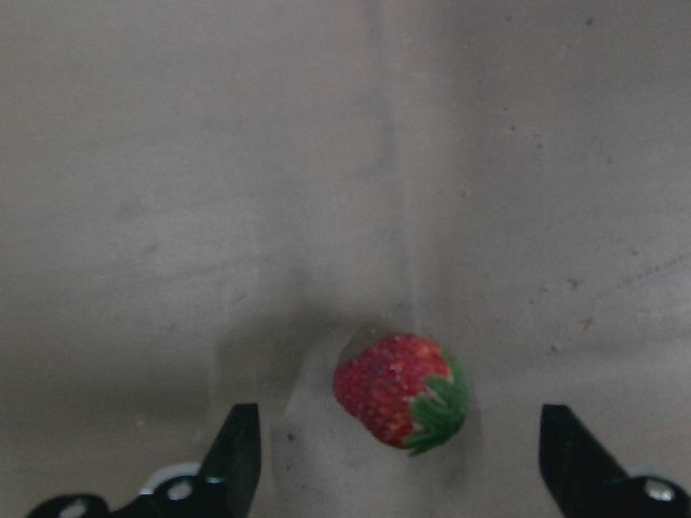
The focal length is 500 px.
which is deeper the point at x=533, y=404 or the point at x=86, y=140 the point at x=533, y=404
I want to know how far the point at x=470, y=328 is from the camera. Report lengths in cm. about 15.1 centimeters
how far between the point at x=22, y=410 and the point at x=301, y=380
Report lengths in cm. about 8.0 centimeters
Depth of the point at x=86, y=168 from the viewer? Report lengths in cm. about 13.4 centimeters
